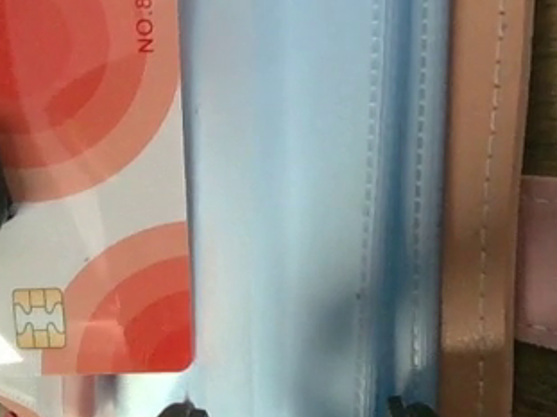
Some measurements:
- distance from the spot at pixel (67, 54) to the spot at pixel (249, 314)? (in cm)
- ~5.1 centimetres.
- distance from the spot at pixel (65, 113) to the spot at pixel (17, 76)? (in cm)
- ~1.0 centimetres.
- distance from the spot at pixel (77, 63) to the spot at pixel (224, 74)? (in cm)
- ~2.4 centimetres.
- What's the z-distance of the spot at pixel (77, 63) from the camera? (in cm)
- ~11.2 centimetres.
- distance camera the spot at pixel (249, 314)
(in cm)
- ~10.9 centimetres.
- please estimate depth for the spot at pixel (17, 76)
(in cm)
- ~11.2 centimetres.
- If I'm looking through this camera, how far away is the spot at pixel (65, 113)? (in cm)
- ~11.4 centimetres.
